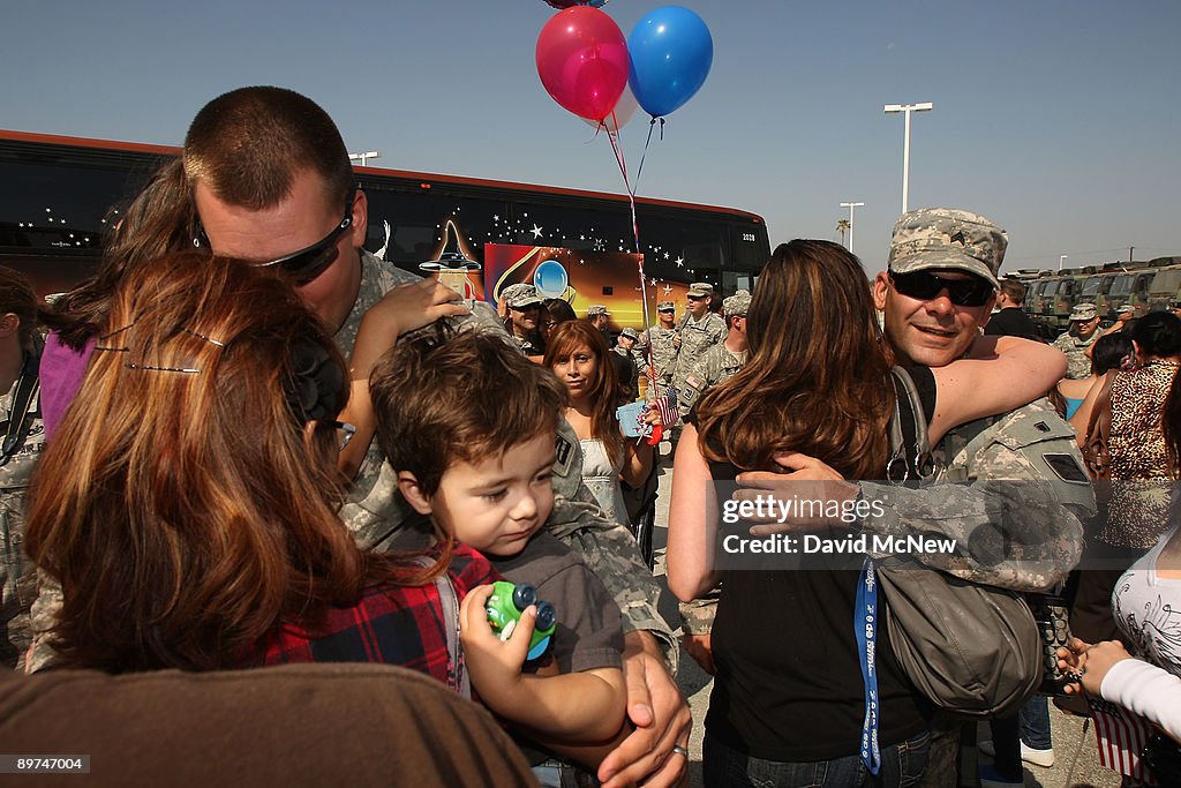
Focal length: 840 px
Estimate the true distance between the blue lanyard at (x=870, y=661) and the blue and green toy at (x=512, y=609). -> about 0.629 m
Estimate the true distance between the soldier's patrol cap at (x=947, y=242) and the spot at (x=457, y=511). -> about 0.916 m
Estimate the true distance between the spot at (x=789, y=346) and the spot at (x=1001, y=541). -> about 0.430 m
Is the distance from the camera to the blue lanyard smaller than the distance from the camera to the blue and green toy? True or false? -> false
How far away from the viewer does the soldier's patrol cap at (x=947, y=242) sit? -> about 1.393 m
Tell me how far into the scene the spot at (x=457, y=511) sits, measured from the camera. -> about 1.101 m
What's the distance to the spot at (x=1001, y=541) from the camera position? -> about 1.176 m
